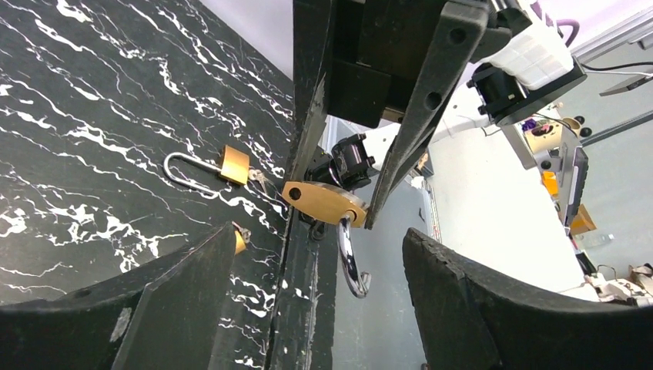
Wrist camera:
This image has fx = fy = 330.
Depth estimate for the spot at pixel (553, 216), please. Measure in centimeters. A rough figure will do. It's about 221 centimeters away.
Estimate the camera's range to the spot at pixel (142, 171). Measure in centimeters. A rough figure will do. The depth is 43 centimeters.
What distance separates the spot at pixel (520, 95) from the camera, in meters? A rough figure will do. The spot at pixel (520, 95) sits about 0.46 meters away.
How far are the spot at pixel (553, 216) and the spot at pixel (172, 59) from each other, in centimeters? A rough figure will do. 249 centimeters or so.
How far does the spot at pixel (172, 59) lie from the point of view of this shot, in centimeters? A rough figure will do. Somewhere near 54 centimeters.
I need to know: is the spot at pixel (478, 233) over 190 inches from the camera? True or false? False.
